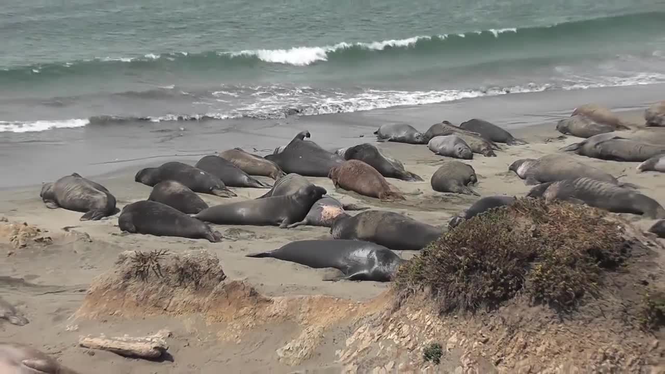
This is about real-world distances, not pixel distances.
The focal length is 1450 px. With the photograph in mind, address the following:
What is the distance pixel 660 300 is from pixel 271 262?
6.21 meters

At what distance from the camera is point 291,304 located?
10414mm

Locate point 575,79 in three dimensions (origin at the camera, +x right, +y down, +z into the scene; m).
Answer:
(7.12, -3.16, 42.47)

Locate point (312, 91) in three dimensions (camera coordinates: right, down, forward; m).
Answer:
(-0.54, -2.57, 38.78)

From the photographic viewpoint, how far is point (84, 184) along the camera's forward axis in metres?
18.4

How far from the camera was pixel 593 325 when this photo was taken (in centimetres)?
809

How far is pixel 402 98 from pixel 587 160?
14472 mm

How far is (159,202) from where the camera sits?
1773 cm

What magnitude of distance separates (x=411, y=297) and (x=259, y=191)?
1085 centimetres

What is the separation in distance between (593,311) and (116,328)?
3.68 m

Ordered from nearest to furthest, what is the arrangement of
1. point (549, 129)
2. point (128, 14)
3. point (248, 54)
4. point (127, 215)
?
point (127, 215)
point (549, 129)
point (248, 54)
point (128, 14)

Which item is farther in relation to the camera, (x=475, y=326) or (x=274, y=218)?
(x=274, y=218)

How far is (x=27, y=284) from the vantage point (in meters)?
12.2

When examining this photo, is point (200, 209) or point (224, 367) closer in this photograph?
point (224, 367)

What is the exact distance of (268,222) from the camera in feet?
54.8

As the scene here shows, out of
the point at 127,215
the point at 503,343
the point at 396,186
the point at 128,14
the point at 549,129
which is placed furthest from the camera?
the point at 128,14

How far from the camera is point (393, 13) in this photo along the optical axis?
64812 mm

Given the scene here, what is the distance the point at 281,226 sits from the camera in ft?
54.1

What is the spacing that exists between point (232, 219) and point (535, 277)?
8641 millimetres

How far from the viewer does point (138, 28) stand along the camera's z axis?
54656 millimetres

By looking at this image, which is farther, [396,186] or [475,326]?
[396,186]

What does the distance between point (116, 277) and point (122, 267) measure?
0.14 m

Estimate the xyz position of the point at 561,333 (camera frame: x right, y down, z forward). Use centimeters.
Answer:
(128, 82, 811)
